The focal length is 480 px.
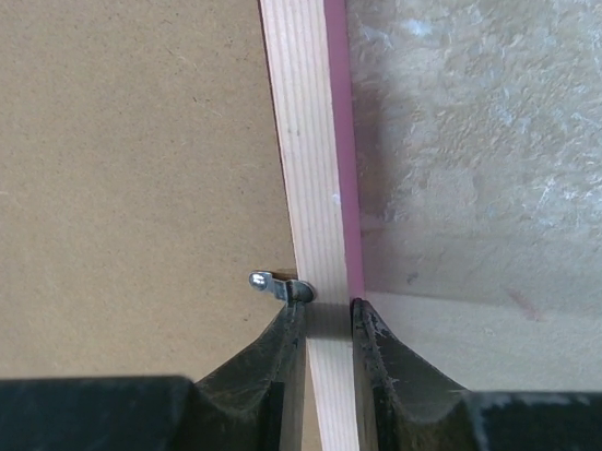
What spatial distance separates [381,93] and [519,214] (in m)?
0.052

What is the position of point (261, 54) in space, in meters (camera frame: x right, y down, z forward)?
(-0.011, -0.048, 0.134)

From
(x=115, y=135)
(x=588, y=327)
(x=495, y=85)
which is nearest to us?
(x=495, y=85)

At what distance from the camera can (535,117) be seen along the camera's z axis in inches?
4.66

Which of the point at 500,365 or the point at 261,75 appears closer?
the point at 261,75

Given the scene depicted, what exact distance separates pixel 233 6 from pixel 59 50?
6.2 centimetres

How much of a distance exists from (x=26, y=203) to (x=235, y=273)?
0.287 ft

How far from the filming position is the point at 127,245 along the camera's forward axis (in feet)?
0.600

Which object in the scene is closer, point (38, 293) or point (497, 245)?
point (497, 245)

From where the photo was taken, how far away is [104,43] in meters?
0.148

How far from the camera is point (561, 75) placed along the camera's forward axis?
0.112 metres

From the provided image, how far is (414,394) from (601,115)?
89 millimetres

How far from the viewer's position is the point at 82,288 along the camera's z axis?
0.664ft

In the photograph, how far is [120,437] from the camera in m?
0.032

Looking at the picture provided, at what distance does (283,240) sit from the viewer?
0.525ft

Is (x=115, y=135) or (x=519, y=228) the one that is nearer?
(x=519, y=228)

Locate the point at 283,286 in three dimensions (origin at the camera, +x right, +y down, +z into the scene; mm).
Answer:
(-5, 20, 158)

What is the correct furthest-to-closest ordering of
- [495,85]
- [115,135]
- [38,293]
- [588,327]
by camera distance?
[38,293] → [115,135] → [588,327] → [495,85]

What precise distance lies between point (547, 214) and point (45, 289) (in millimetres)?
199

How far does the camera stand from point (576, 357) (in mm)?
147

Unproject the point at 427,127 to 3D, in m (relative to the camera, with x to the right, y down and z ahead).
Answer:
(0.035, -0.027, 0.128)

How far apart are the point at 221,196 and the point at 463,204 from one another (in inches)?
3.05

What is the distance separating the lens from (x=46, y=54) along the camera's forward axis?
15.6 centimetres
